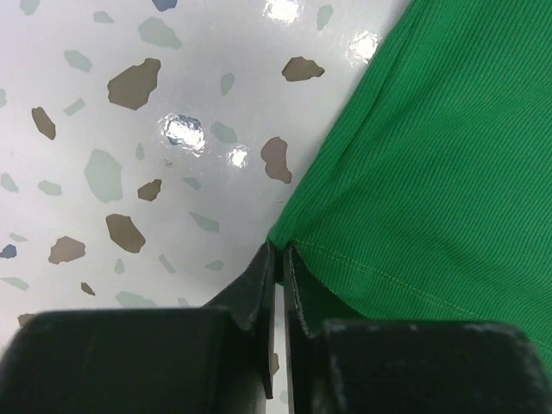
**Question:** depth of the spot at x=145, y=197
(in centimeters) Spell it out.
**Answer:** fifteen centimetres

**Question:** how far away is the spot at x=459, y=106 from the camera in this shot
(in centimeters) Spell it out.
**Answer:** twelve centimetres

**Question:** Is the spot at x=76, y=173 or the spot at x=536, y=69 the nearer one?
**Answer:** the spot at x=536, y=69

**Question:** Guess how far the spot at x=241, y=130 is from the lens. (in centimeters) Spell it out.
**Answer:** fourteen centimetres

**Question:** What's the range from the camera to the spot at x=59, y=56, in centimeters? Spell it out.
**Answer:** thirteen centimetres

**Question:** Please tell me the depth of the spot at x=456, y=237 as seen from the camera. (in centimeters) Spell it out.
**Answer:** fourteen centimetres

